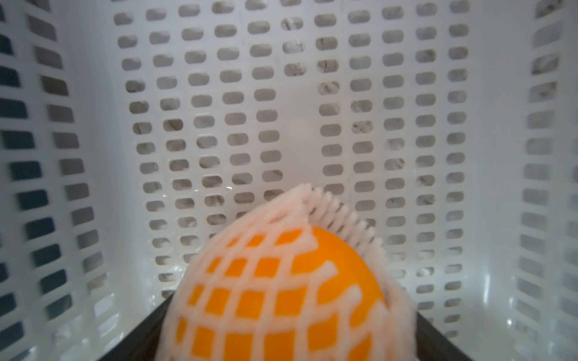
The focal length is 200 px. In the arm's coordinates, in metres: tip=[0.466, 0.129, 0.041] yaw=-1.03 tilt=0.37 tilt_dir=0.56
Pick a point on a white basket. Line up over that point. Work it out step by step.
White basket: at (424, 119)
Going straight down, the gripper lands at: (286, 273)
Error right in the picture ~ 0.068 m
Error up in the picture ~ 0.079 m
Picture right, in the arm's axes = (cos(yaw), sin(yaw)) = (cos(-1.03), sin(-1.03)) = (0.515, -0.857)
Picture up, in the arm's axes = (-sin(yaw), cos(yaw)) = (0.857, 0.515)
Move = error right * picture right + error up * picture up = 0.068 * (0.515, -0.857) + 0.079 * (0.857, 0.515) = (0.103, -0.018) m
Goal = tip + move = (0.466, 0.129) + (0.103, -0.018) = (0.569, 0.111) m
Length of the move = sqrt(0.103**2 + (-0.018)**2) = 0.105 m
Lined up before the move (within 0.02 m)? 0.105 >= 0.02, so no
